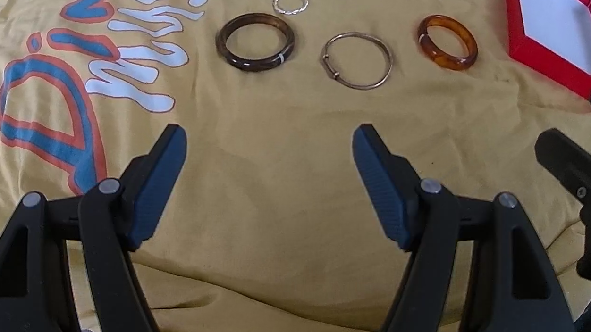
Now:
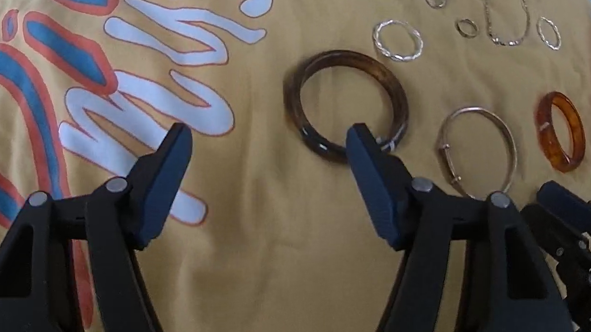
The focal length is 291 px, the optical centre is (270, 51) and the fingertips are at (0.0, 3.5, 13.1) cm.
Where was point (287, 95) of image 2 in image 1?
[217, 41]
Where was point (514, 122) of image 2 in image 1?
[389, 38]
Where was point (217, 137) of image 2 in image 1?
[178, 67]
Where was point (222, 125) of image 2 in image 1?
[181, 60]
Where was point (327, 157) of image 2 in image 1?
[242, 68]
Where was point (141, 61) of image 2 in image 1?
[133, 38]
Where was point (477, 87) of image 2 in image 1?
[353, 21]
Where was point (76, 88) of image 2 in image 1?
[94, 60]
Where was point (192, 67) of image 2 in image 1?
[163, 36]
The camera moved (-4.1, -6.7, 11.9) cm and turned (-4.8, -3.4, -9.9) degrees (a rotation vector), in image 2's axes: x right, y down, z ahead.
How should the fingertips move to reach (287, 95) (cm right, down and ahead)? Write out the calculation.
Same point in image 1: (217, 41)
Lens distortion: small
Without the rotation = (217, 41) rotated by (4.8, 3.4, 9.9) degrees = (239, 9)
Disparity in y = 9 - 95 = -86 px
Pixels from centre = 9 - 51 = -42 px
Depth = (focal length * move down - pixels from centre * move ahead) / disparity = (291 * (-6.7) - (-42) * 11.9) / (-86) = (-1949.7 - (-499.8)) / (-86) = -1449.9 / (-86) = 16.9 cm
Right of the camera = (x - centre x) * depth / focal length = (287 - 270) * 16.9 / 291 = 1.0 cm
Down from the camera = (y - centre y) * depth / focal length = (95 - 51) * 16.9 / 291 = 2.6 cm
From the fingertips = (right, down, depth) - fingertips = (1.0, 2.6, 16.9) - (0.0, 3.5, 13.1) = (1.0, -0.9, 3.8) cm
Between the fingers? no
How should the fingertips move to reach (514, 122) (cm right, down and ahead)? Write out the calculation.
Same point in image 1: (389, 38)
Lens distortion: too large to triangulate
Depth by eye ~ 15.6 cm
Right of the camera ~ 18.4 cm
Down from the camera ~ 5.4 cm
From the fingertips = (right, down, depth) - fingertips = (18.4, 5.4, 15.6) - (0.0, 3.5, 13.1) = (18.4, 1.9, 2.5) cm
Between the fingers? no
